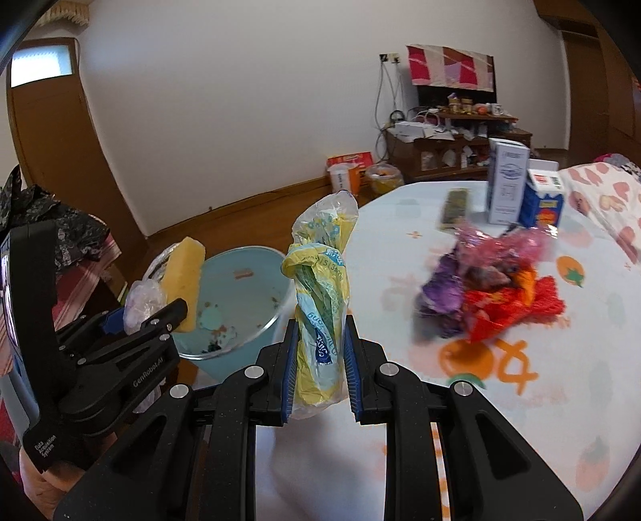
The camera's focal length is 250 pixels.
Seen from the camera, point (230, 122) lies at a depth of 1.61 m.
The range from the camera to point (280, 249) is 1.48 m.
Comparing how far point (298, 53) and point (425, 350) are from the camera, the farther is point (298, 53).
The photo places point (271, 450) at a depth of 0.16 m.
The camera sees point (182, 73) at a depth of 1.26 m.
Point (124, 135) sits 1.41 m from the camera.
